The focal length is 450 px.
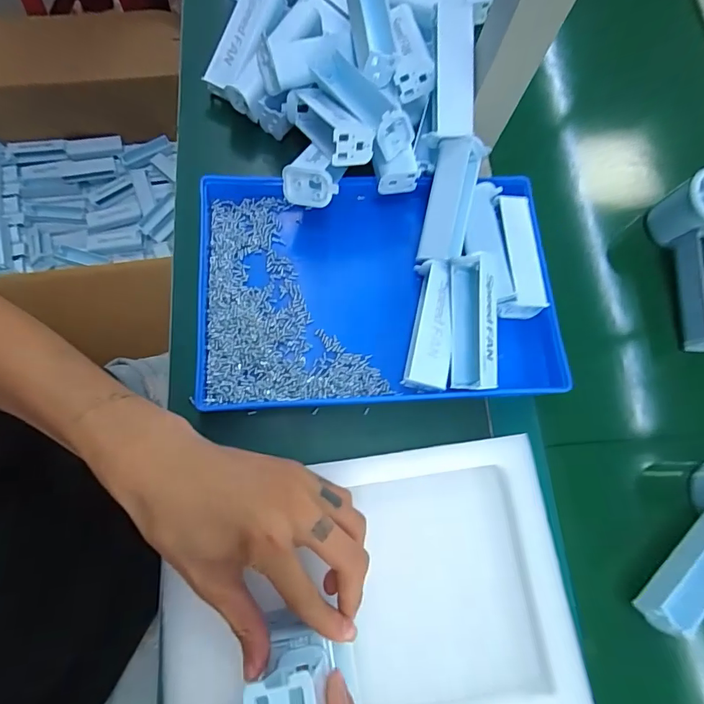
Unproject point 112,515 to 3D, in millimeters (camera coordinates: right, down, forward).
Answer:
(-183, 124, 345)

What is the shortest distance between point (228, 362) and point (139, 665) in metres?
0.292

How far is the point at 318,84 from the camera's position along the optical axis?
375 millimetres

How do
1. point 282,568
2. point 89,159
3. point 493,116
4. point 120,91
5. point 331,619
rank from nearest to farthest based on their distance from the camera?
point 282,568
point 331,619
point 493,116
point 120,91
point 89,159

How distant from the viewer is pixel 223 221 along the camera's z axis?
1.245 ft

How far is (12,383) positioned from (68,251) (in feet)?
2.228

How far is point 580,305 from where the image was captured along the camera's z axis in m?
0.430

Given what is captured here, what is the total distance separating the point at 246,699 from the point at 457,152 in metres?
0.369

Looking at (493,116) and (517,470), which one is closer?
(517,470)

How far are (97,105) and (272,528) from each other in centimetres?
90.8

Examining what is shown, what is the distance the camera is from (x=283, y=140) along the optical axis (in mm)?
413

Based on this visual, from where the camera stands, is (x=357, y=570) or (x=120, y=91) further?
(x=120, y=91)

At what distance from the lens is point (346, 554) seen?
0.248 meters

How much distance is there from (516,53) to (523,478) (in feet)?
0.994

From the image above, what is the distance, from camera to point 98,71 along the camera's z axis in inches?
31.10

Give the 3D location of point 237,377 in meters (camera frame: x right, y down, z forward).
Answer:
(-0.087, 0.019, 0.343)

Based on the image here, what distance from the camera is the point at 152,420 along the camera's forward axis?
0.272m

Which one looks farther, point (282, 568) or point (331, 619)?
point (331, 619)

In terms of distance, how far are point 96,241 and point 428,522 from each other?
83.5 cm

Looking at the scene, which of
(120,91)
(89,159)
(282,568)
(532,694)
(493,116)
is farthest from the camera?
(89,159)

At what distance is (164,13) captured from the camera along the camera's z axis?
2.767 feet

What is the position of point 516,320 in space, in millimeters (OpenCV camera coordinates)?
(138, -26, 381)

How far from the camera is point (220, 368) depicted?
342 mm
